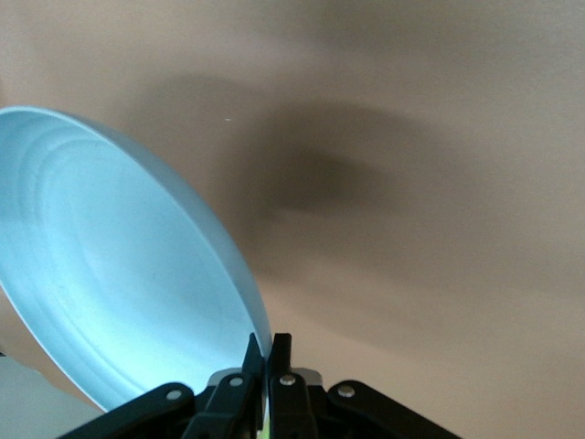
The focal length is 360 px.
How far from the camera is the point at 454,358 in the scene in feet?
0.95

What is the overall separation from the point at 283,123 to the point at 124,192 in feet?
0.39

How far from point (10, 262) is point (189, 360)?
112 mm

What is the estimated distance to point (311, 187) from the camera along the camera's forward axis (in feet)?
0.84

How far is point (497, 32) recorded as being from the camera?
0.555ft

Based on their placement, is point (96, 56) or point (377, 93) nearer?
point (377, 93)

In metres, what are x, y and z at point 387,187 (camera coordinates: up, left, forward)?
(0.022, -0.061, 0.234)

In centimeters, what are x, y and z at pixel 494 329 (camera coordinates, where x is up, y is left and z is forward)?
(-8.1, -14.8, 26.0)

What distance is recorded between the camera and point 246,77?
231mm

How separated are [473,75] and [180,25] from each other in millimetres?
182

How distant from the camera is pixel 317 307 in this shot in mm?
321

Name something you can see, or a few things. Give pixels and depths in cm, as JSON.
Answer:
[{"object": "blue plate", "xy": [110, 273], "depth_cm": 19.5}]

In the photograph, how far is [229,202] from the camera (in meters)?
0.29

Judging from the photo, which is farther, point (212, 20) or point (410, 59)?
point (212, 20)

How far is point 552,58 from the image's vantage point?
167 millimetres

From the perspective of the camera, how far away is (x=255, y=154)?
260 mm

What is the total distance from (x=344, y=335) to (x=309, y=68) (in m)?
0.23

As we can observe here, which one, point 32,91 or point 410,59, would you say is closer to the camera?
point 410,59
